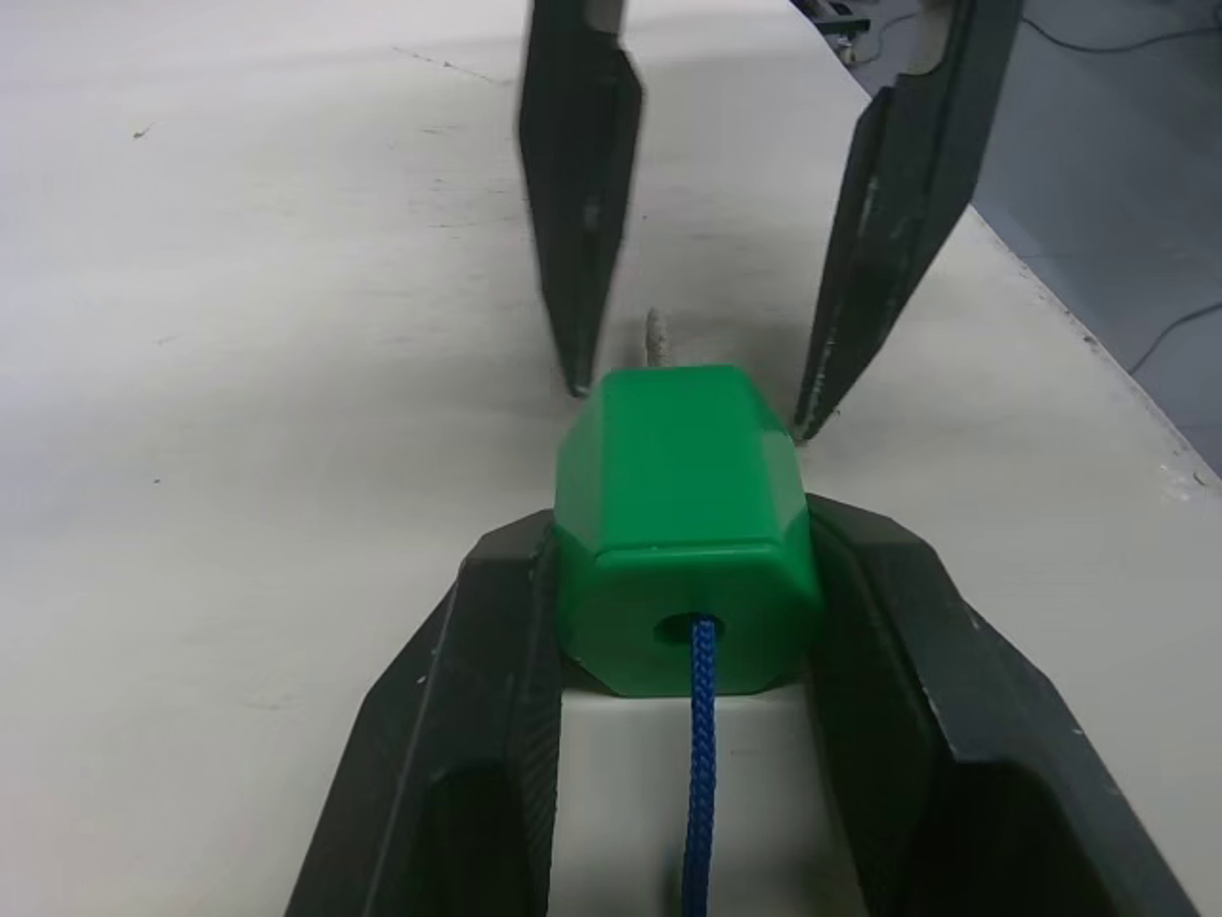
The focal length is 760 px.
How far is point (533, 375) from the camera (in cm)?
13.1
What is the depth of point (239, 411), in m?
0.13
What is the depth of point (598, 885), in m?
0.08
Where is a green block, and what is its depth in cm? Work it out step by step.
Position in the image: (684, 505)
Edge pixels: (559, 536), (811, 526)
Size in the image = √((811 - 559)² + (536 - 526)²) = 252 px
Real size ≈ 2.8 cm
Depth = focal length × real size / size in the image = 760 × 2.8 / 252 = 8.4 cm
